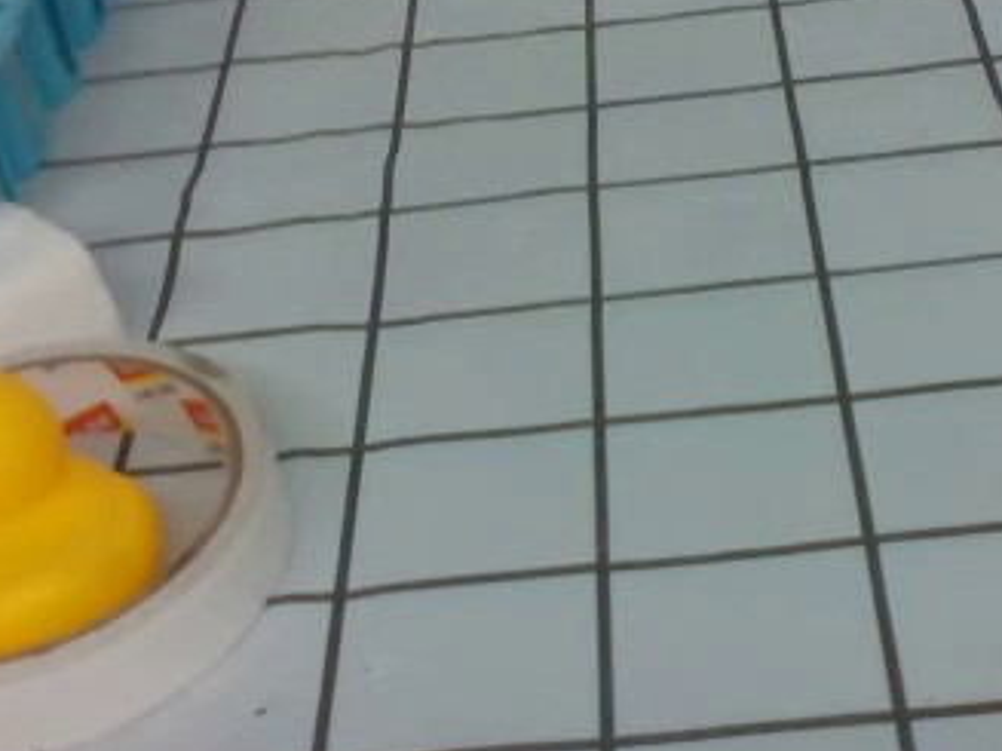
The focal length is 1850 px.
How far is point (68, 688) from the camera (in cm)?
28.7
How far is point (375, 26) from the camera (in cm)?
45.1
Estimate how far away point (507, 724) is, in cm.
28.8
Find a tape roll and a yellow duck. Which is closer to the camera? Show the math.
Tape roll: at (151, 396), depth ≈ 33.9 cm
Yellow duck: at (35, 541), depth ≈ 29.7 cm
Comparison: 29.7 < 33.9
Answer: yellow duck
